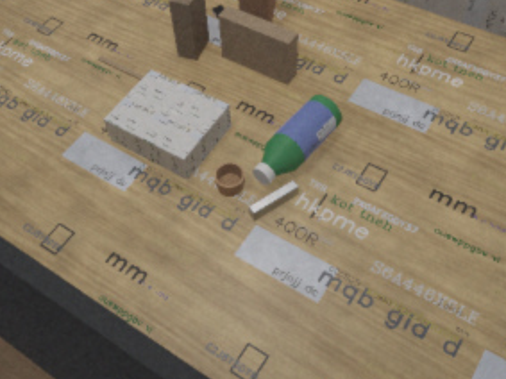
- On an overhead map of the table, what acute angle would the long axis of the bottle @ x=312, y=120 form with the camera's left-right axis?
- 51 degrees
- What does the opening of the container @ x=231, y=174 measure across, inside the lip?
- 0.037m
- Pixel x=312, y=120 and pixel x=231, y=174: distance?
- 0.136m
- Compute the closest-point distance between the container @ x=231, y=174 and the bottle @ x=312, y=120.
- 0.011m
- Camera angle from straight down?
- 34 degrees
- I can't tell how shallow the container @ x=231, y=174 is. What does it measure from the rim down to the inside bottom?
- 0.021m
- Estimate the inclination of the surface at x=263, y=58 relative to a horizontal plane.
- 90 degrees
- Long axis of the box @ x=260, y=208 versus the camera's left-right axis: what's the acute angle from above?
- 35 degrees
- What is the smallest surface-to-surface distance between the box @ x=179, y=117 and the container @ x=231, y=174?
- 0.037m
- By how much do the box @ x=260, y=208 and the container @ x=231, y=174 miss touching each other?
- 0.035m
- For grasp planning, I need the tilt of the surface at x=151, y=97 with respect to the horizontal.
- 0 degrees
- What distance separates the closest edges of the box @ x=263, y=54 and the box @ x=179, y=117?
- 0.117m
